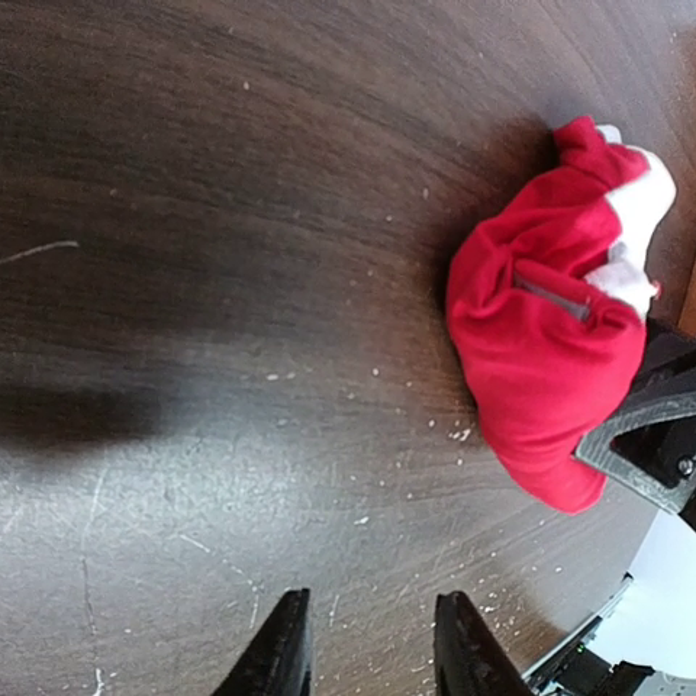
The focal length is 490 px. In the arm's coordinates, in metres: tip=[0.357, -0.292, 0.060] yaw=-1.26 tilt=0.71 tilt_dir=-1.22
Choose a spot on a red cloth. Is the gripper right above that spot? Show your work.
Red cloth: at (548, 370)
Going straight down, the gripper lands at: (258, 495)
Gap right in the image: about 0.070 m
Gap up in the image: about 0.032 m
Image right, in the arm's axes = (cos(yaw), sin(yaw)) = (cos(-1.26), sin(-1.26)) = (0.306, -0.952)
Image up, in the arm's axes = (-sin(yaw), cos(yaw)) = (0.952, 0.306)
Move = gap right * image right + gap up * image up = 0.070 * (0.306, -0.952) + 0.032 * (0.952, 0.306) = (0.052, -0.057) m
New position = tip + move = (0.357, -0.292) + (0.052, -0.057) = (0.409, -0.349) m
Length of the move = sqrt(0.052^2 + (-0.057)^2) = 0.077 m
Lined up (within 0.02 m)? 0.077 >= 0.02, so no
